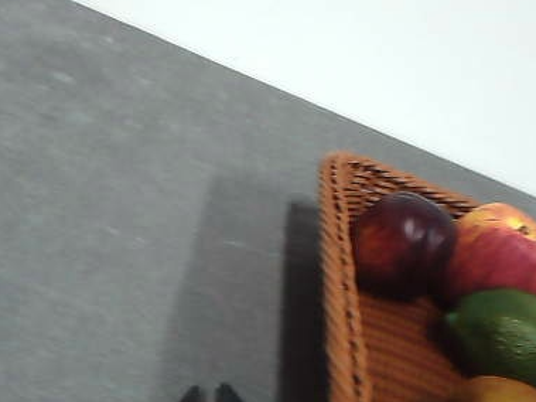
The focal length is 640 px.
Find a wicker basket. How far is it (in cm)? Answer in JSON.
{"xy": [357, 392], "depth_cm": 23.8}
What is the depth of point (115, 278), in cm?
33.7
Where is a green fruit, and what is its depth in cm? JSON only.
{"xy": [525, 339], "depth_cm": 34.0}
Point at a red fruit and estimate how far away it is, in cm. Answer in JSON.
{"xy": [501, 254], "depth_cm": 37.6}
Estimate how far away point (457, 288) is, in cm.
39.3
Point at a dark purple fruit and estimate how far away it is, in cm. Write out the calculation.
Location: (402, 245)
Edges: (404, 191), (404, 299)
Span in pixels = 299 - 191 = 108 px
Actual span: about 6.5 cm
Distance = focal length * actual span / span in pixels = 640 * 6.5 / 108 = 38.5 cm
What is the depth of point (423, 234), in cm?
37.1
